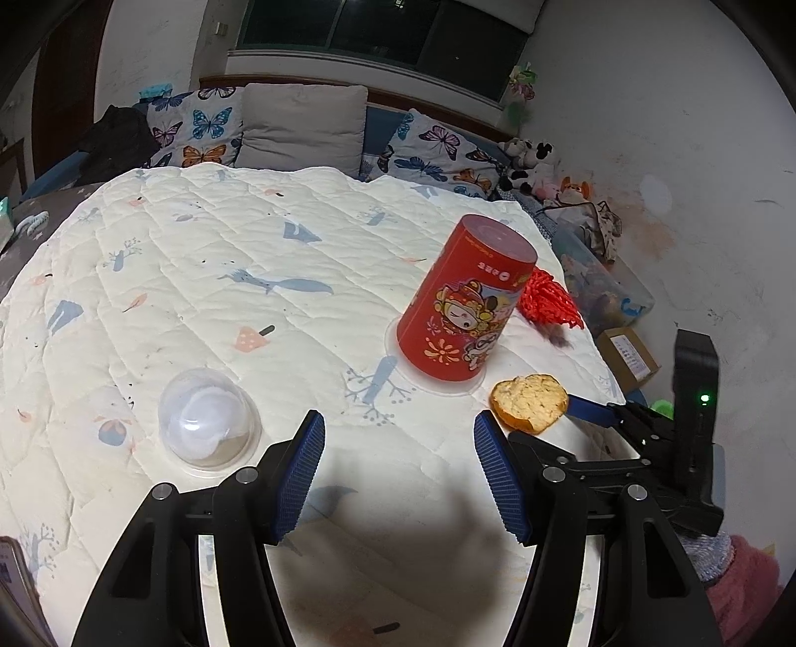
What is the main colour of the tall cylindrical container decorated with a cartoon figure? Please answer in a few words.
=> Mainly red
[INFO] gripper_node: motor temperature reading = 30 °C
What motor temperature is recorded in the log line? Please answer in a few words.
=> 30 °C
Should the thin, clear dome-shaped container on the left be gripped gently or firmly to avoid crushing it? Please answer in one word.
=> Gently
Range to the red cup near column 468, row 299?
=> 181 mm
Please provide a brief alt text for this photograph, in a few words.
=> Gripper facing objects on a patterned quilt
